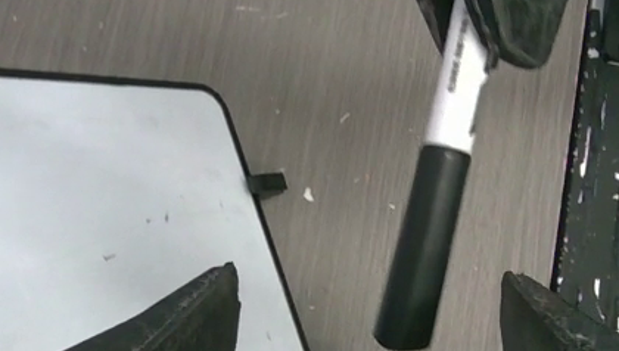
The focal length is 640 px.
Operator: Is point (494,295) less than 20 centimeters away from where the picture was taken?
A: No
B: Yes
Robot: A: No
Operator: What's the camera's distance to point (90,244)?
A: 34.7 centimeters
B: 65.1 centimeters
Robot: A: 34.7 centimeters
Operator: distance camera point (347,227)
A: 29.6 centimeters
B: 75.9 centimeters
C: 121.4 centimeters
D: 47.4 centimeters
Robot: D: 47.4 centimeters
